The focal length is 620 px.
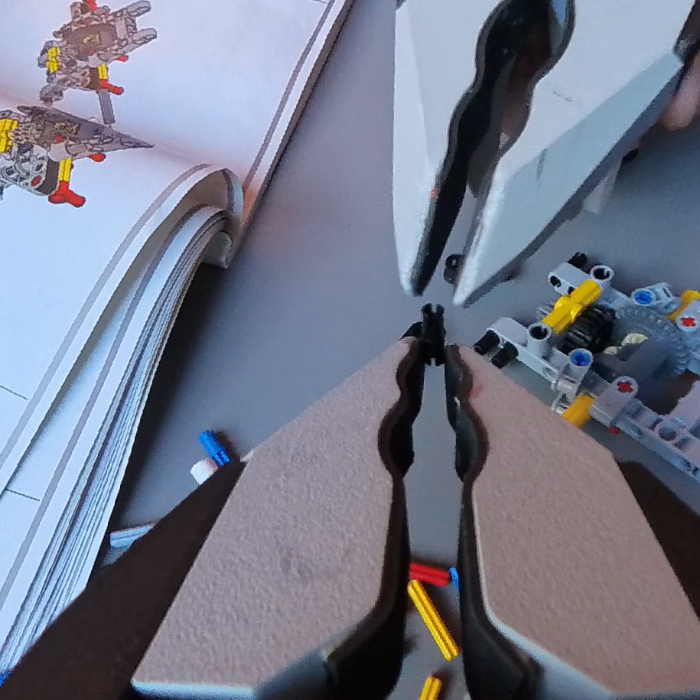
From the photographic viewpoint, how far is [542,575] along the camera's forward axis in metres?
0.07

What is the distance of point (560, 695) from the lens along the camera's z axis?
0.197 ft

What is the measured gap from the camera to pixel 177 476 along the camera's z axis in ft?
0.64

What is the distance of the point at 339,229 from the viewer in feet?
0.77

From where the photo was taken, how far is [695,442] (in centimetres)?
16.1

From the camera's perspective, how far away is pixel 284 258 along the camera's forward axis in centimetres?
23.1

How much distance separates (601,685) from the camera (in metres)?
0.06

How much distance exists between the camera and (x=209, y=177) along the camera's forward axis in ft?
0.68
